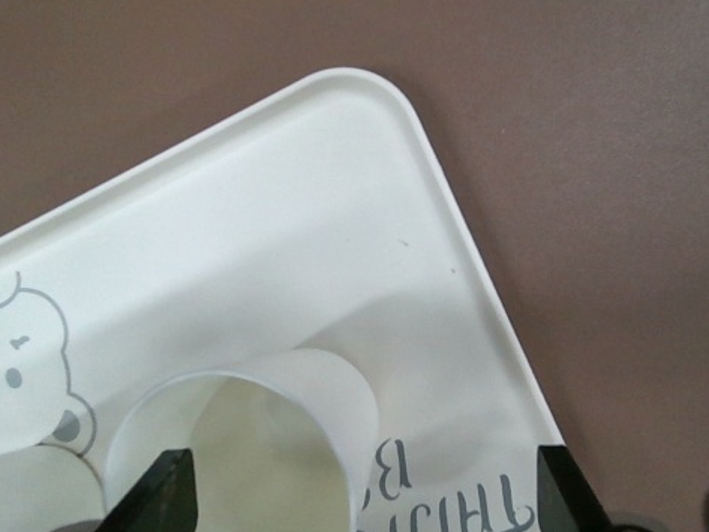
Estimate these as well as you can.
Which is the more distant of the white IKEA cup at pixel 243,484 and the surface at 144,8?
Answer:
surface at 144,8
